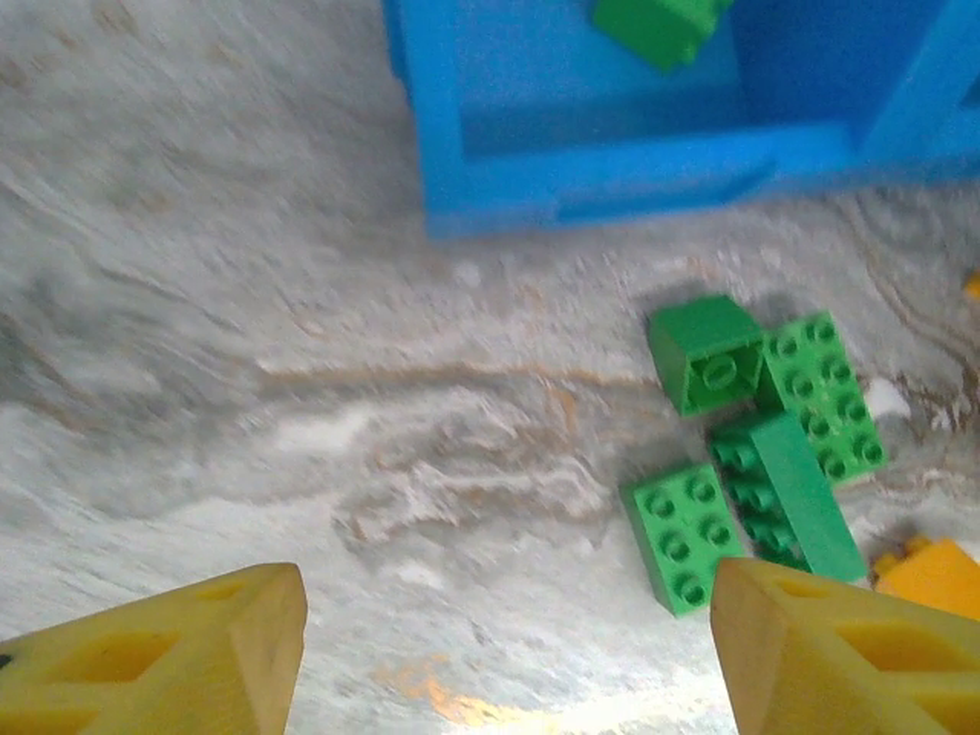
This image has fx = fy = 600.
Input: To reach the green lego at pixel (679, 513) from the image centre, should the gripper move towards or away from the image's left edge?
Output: Away from
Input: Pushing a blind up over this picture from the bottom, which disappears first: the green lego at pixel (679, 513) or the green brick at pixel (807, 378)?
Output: The green lego
